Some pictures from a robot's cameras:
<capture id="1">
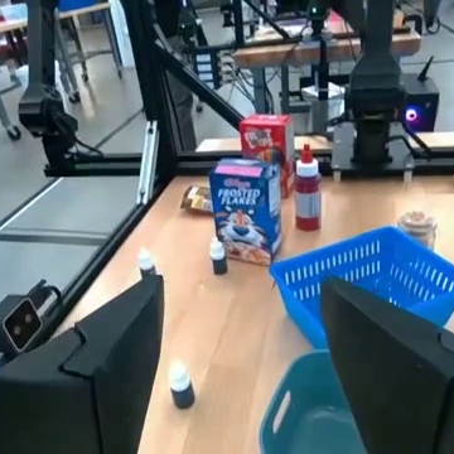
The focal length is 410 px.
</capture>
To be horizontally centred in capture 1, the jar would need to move left.
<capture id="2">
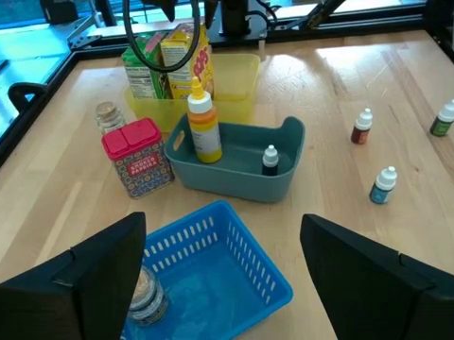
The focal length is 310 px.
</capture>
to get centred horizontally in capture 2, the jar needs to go right.
